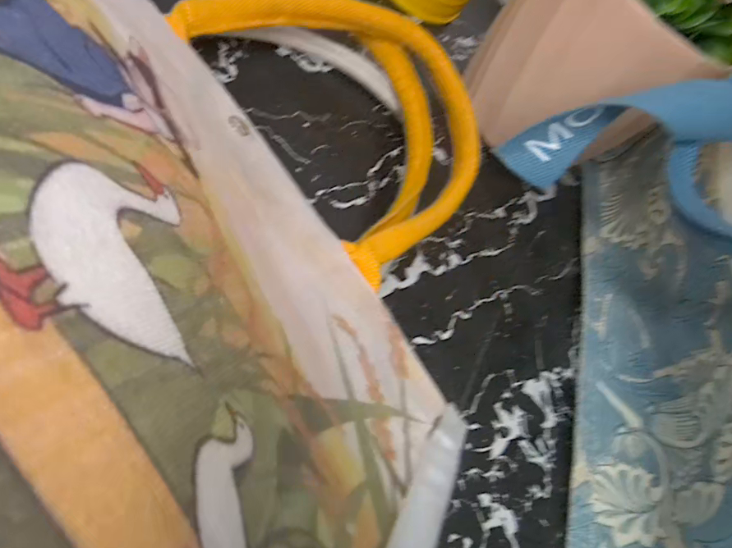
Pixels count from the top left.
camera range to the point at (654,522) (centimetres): 31.6
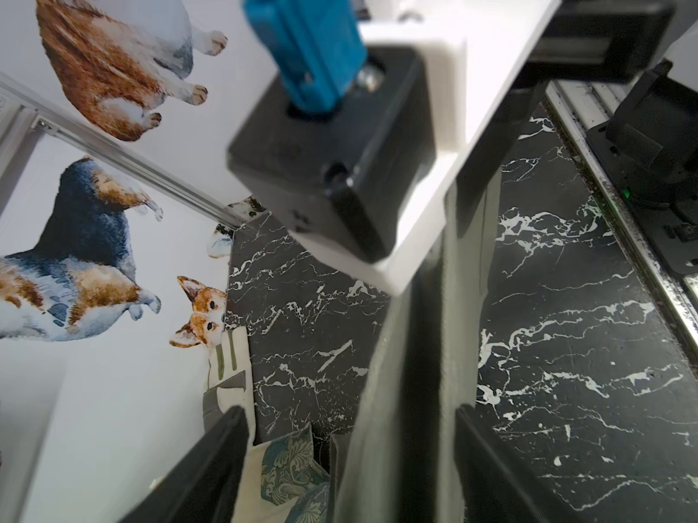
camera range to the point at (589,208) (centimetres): 36.3
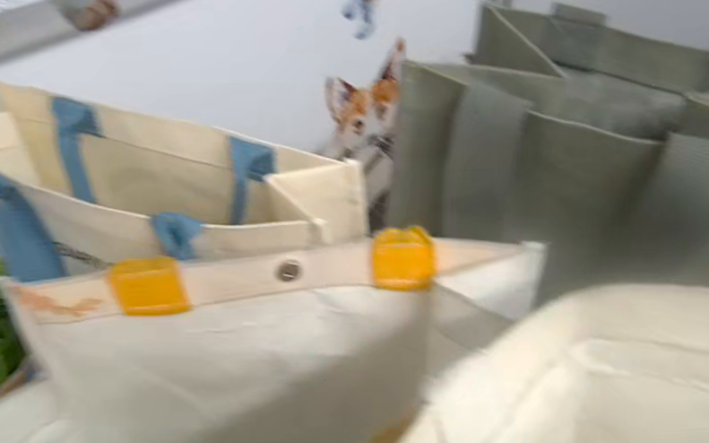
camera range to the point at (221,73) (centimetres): 67.4
